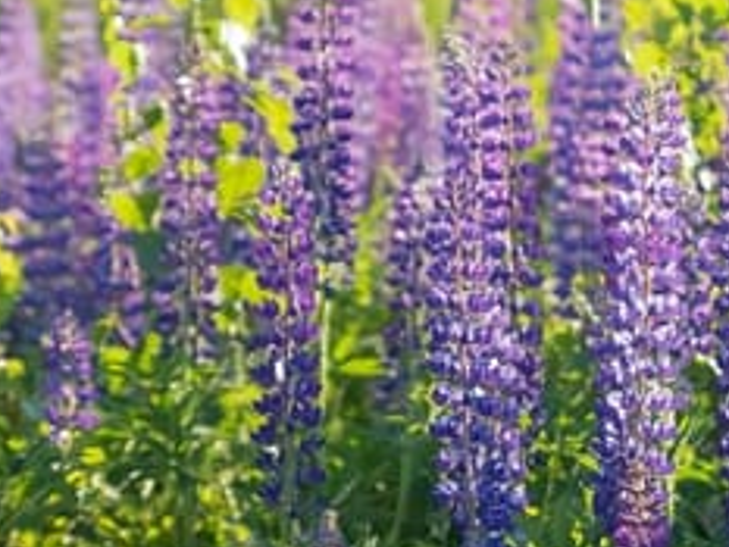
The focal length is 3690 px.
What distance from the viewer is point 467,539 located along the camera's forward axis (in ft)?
16.9

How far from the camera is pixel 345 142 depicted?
242 inches

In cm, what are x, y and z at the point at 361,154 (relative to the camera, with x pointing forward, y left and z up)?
(714, 1, 23)

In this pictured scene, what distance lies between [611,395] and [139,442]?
1.20 meters

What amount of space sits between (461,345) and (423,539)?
1316 mm

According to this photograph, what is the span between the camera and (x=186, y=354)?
20.3ft

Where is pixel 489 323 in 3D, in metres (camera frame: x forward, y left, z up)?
(5.13, -0.17, -0.07)

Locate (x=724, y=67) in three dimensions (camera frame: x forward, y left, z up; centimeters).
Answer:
(617, -60, 35)

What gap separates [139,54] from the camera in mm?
6616

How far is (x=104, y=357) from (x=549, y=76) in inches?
90.0

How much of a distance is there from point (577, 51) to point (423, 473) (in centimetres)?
113

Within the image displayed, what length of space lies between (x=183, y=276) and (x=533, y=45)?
3121mm

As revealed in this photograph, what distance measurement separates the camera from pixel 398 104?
27.2ft

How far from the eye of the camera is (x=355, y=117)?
21.9 ft

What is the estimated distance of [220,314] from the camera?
609 centimetres

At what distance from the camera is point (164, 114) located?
21.0 feet

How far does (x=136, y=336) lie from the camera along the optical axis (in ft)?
22.3
